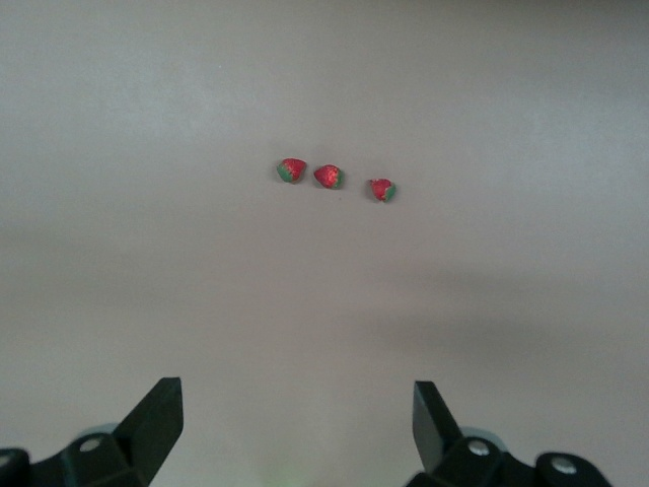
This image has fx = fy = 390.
Question: what is distance of the surface at column 361, row 216 to the camera
[cm] Just the number.
Answer: 57.5

Question: Compute the depth of the surface at column 245, row 378 in camera coordinates. [cm] Just the number.
Answer: 62.7

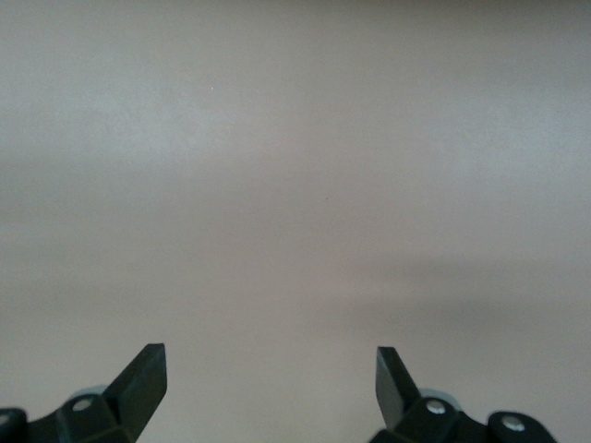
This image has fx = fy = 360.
Question: what is distance of the surface at column 70, row 275 to the camera
[cm] Just the number.
Answer: 58.4

Question: Compute the depth of the surface at column 307, row 37 in camera coordinates. [cm] Just the number.
Answer: 53.2

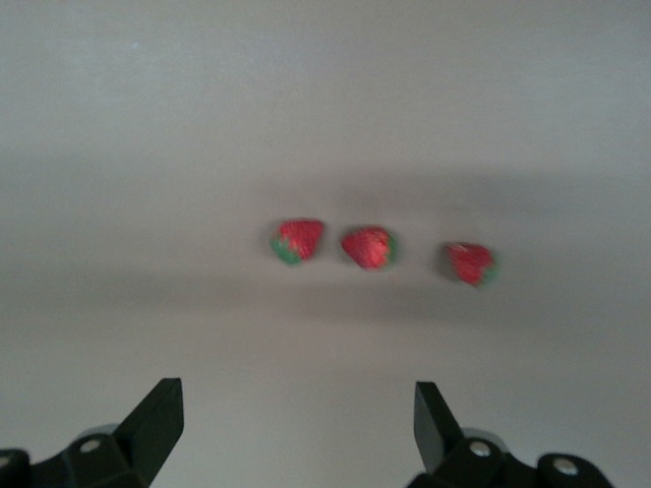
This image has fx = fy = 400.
Question: what is distance of the surface at column 40, row 406 to the camera
[cm] Just the number.
Answer: 34.1

Question: Compute the depth of the surface at column 173, row 168 in camera coordinates. [cm] Just the number.
Answer: 27.8

